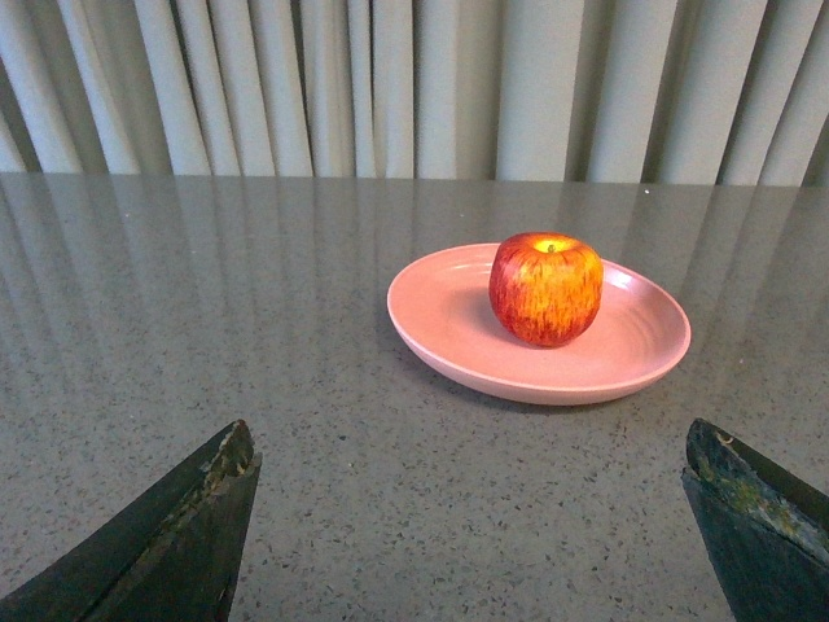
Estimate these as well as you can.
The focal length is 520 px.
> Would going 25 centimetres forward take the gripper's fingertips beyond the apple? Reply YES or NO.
YES
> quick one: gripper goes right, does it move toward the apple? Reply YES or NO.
YES
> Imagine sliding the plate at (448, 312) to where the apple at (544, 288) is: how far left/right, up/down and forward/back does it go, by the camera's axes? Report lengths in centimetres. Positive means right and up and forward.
[5.2, 1.4, -7.0]
